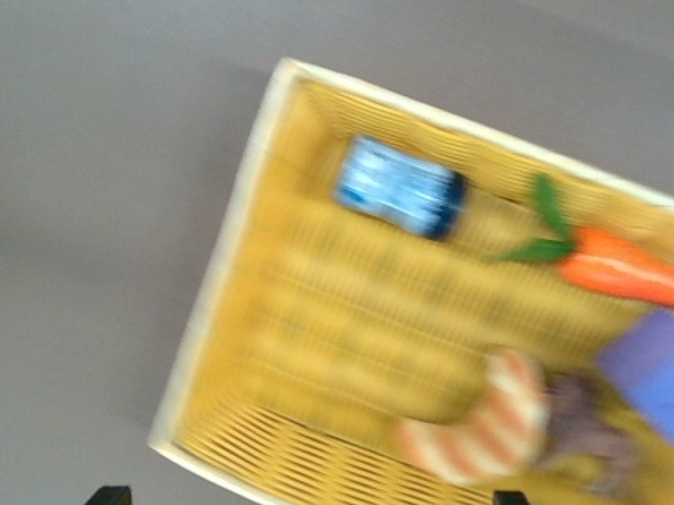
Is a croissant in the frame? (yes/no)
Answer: yes
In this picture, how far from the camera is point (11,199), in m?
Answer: 0.457m
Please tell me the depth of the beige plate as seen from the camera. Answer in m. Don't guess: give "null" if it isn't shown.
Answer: null
